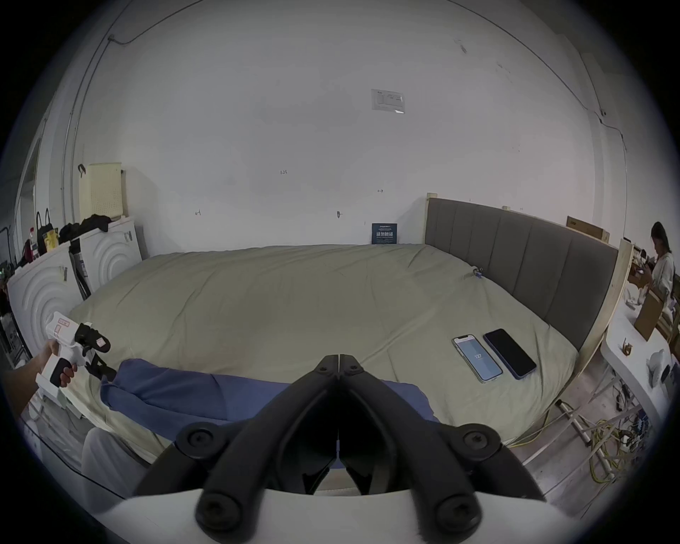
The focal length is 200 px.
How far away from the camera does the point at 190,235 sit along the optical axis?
46.97 inches

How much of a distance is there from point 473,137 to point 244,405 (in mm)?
1909

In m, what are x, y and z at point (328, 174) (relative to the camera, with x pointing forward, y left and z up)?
(1.158, 0.073, 0.612)

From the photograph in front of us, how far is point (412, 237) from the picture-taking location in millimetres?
1365

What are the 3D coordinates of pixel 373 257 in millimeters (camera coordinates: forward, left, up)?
(979, -165, 73)

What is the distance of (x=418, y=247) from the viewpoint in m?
1.120

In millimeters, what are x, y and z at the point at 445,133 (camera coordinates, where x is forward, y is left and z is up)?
(1082, -749, 986)

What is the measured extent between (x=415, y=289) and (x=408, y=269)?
0.176m

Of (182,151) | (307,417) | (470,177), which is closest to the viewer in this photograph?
(307,417)

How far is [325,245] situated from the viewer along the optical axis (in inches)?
46.33

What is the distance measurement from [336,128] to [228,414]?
1397 mm

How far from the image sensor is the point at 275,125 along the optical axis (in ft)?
3.284

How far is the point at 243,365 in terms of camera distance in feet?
1.198

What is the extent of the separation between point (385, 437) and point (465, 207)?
3.390ft

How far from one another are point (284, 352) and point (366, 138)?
1.259 m

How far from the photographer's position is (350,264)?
2.936 ft

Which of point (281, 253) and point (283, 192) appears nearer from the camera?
point (281, 253)

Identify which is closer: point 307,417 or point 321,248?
point 307,417

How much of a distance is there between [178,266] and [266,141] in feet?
2.987

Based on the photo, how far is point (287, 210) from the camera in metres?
1.220

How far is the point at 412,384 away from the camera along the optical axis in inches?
12.85

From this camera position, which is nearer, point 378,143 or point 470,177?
point 378,143

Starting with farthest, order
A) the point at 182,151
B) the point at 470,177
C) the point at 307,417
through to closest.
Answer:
the point at 470,177 → the point at 182,151 → the point at 307,417
